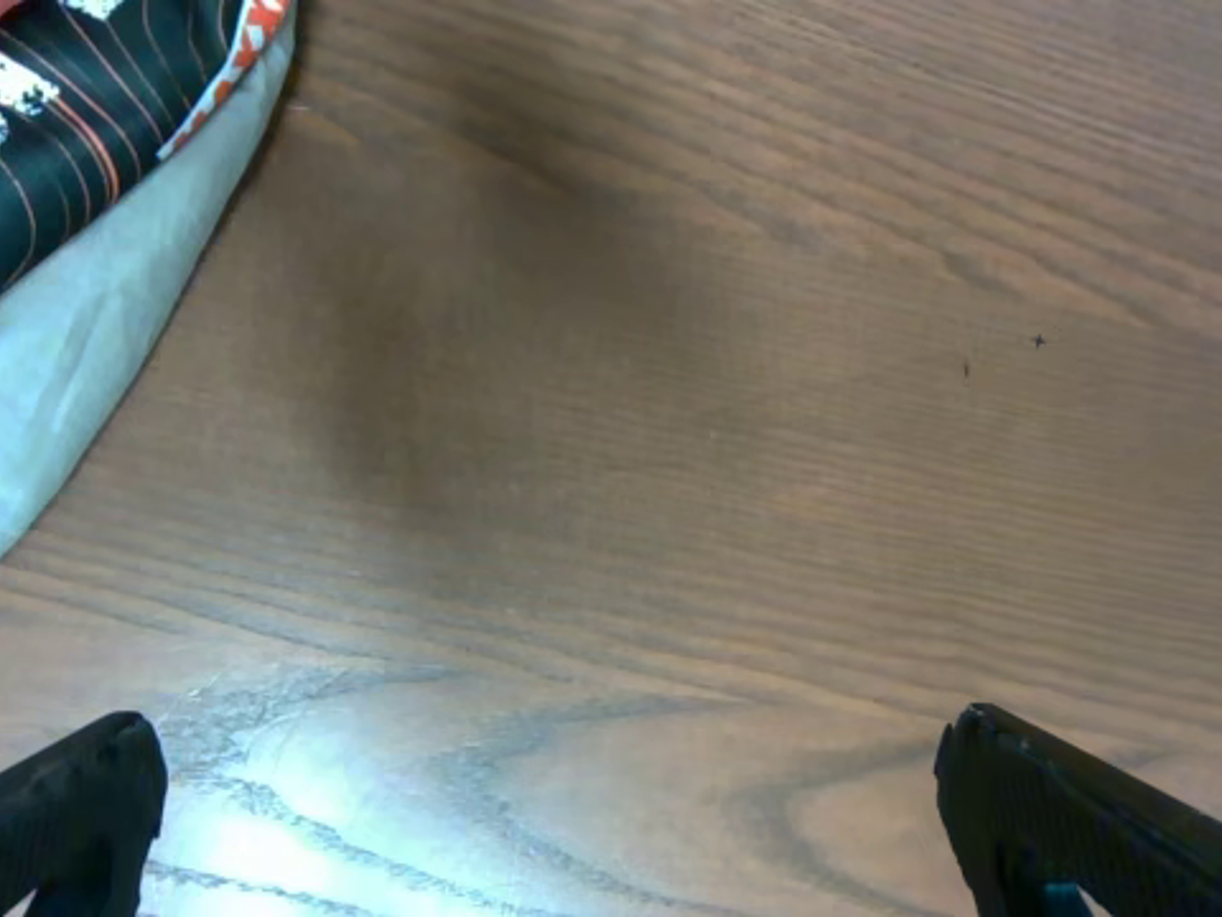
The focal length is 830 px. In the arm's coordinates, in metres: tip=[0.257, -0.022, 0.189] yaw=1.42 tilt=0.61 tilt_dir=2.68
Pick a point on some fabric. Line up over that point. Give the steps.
Fabric: at (47, 115)
Going straight down, the gripper lands at: (429, 623)
Error right in the picture ≈ -0.114 m
Error up in the picture ≈ 0.144 m
Picture right, in the arm's axes = (cos(yaw), sin(yaw)) = (cos(1.42), sin(1.42)) = (0.150, 0.989)
Picture up, in the arm's axes = (-sin(yaw), cos(yaw)) = (-0.989, 0.150)
Move = error right × picture right + error up × picture up = -0.114 × (0.150, 0.989) + 0.144 × (-0.989, 0.150) = (-0.160, -0.091) m
Target = tip + move = (0.257, -0.022) + (-0.160, -0.091) = (0.097, -0.113) m
Length of the move = √((-0.160)² + (-0.091)²) = 0.184 m
Already lined up (within 0.02 m)? 0.184 ≥ 0.02, so no
